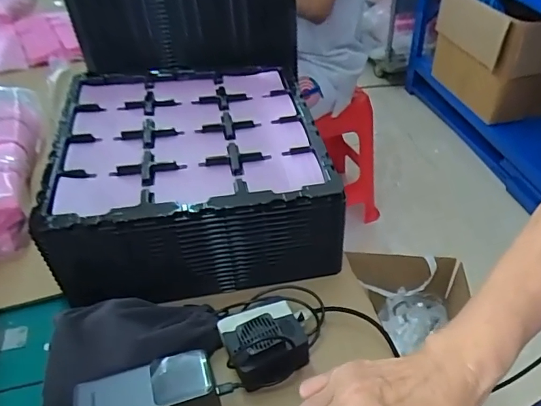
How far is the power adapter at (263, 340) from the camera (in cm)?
50.3
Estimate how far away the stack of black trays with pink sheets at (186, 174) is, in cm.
66.4
